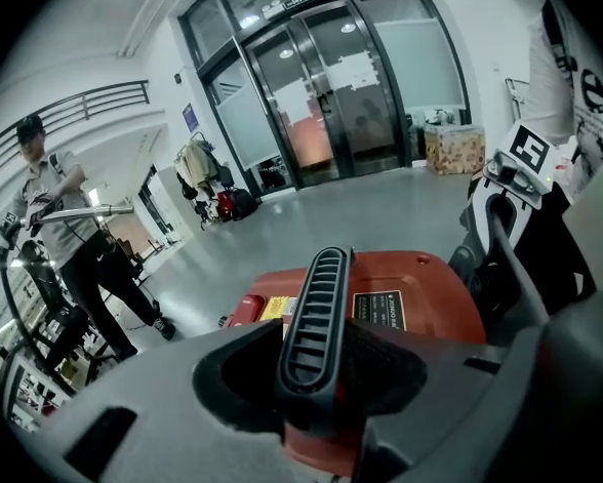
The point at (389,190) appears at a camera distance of 53.3in.
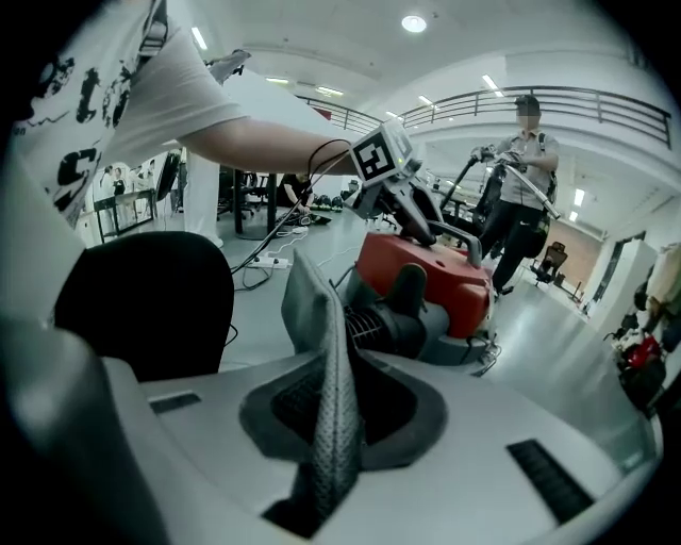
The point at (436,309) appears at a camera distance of 6.2in.
